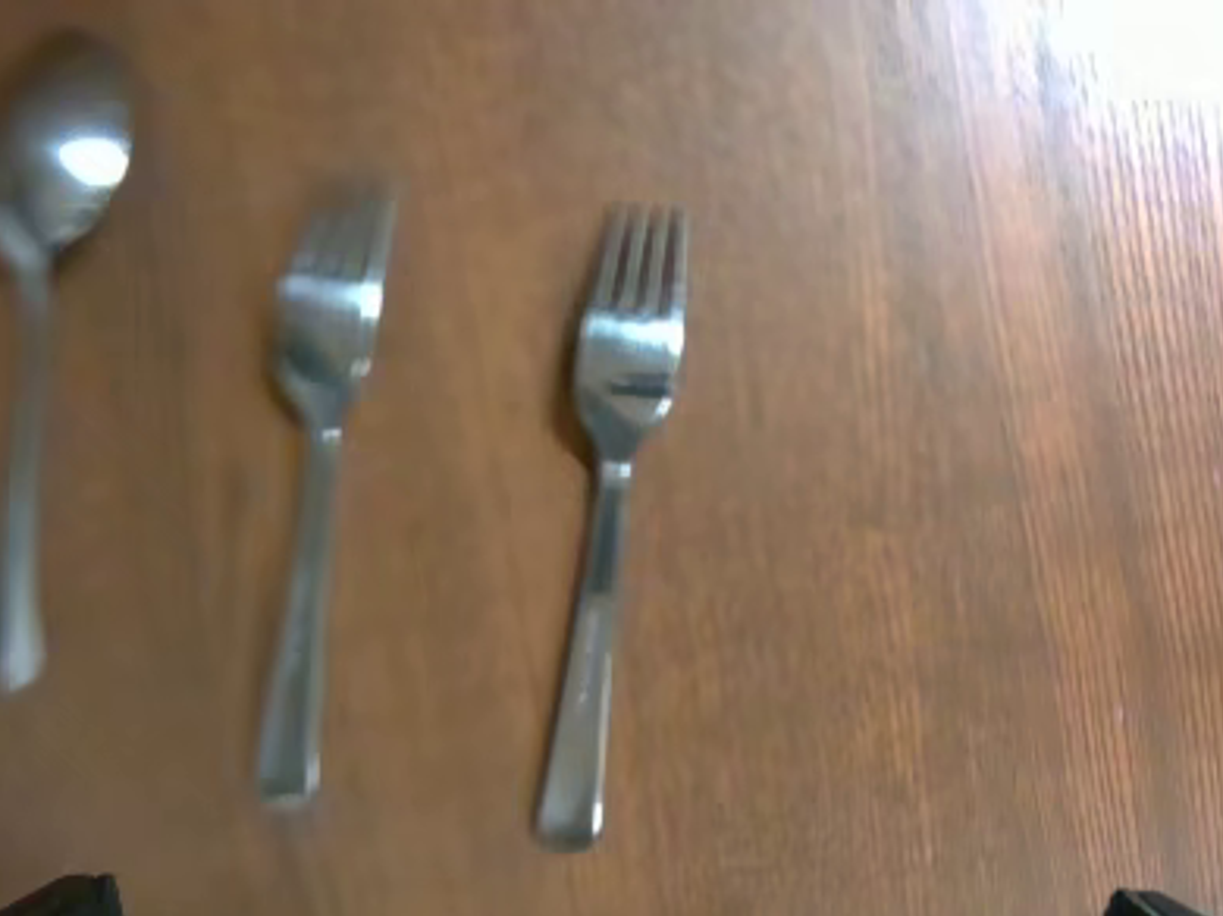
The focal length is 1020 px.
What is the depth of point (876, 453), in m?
0.28
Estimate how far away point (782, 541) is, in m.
0.29
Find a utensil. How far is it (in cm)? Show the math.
Location: (628, 340)
Edges: (547, 844), (653, 210)
Size in the image = √((653 - 547)² + (844 - 210)²) = 643 px
Real size ≈ 18.6 cm
Depth = focal length × real size / size in the image = 1020 × 18.6 / 643 = 29.5 cm
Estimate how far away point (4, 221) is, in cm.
28.6
